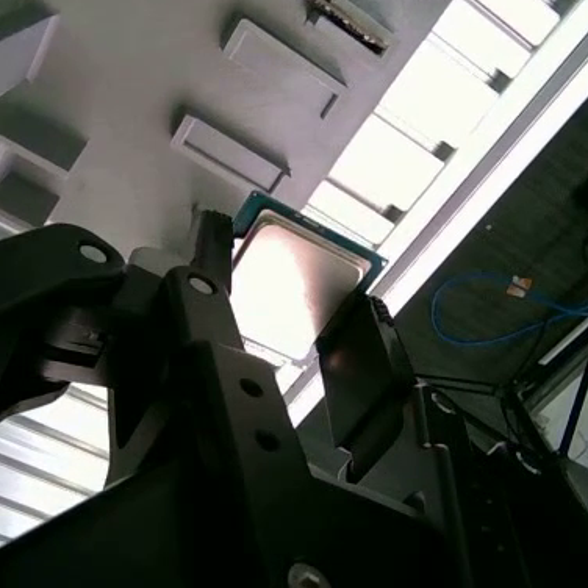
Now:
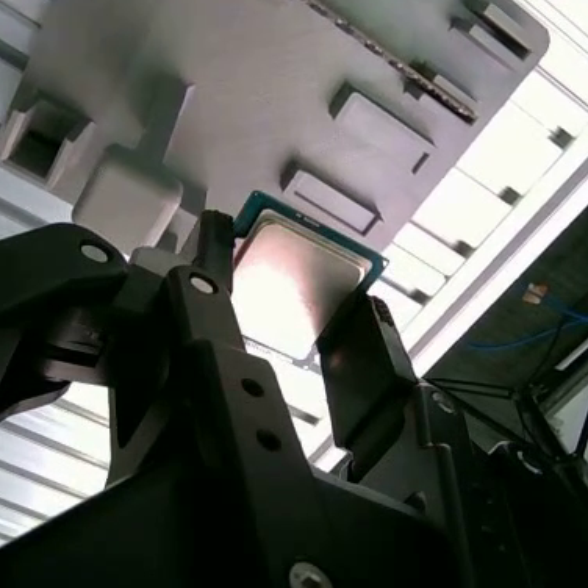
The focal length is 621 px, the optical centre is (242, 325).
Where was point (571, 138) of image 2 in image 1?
[508, 80]
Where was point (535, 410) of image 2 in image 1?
[520, 407]
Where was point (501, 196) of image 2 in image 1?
[434, 152]
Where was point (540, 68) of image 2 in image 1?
out of view
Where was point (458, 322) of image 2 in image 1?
[392, 299]
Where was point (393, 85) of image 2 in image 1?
[292, 11]
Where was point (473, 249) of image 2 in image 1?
[403, 213]
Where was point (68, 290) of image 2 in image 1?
on the gripper
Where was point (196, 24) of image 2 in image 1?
out of view
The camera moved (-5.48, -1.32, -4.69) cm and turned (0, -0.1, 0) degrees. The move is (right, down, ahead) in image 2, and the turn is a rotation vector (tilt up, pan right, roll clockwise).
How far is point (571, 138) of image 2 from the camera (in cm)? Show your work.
Same point in image 1: (508, 80)
Lens distortion: small
Corrected for the turn = (508, 80) rotated by (0, 0.1, 0) degrees = (509, 80)
Parallax in x = 509 - 571 = -62 px
Pixels from centre = 509 - 242 = 267 px
Depth = (focal length * move right - pixels from centre * move ahead) / parallax = (621 * (-5.48) - 267 * (-4.69)) / (-62) = (-3403.08 - (-1252.23)) / (-62) = -2150.85 / (-62) = 34.7 cm
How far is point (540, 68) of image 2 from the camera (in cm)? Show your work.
Same point in image 1: out of view, so can't triangulate
Depth ~ 31.8 cm
